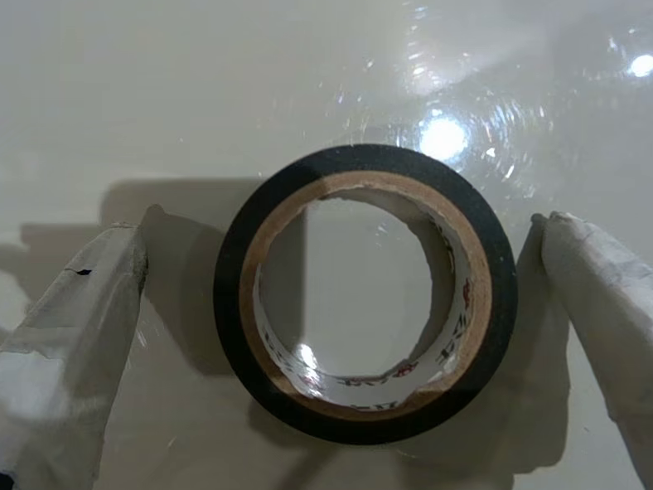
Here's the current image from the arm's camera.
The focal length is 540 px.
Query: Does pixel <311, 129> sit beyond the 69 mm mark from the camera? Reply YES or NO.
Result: YES
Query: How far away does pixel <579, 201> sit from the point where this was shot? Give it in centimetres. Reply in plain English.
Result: In this image, the depth of pixel <579, 201> is roughly 12.0 cm.
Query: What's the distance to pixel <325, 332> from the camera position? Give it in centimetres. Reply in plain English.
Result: In camera coordinates, pixel <325, 332> has a depth of 11.7 cm.
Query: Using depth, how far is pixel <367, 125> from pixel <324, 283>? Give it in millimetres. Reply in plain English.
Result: Pixel <367, 125> and pixel <324, 283> sit about 35 mm from each other.
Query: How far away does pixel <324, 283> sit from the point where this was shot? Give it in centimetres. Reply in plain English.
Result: The depth of pixel <324, 283> is 11.7 cm.
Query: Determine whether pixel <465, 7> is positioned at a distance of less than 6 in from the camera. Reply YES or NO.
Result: YES
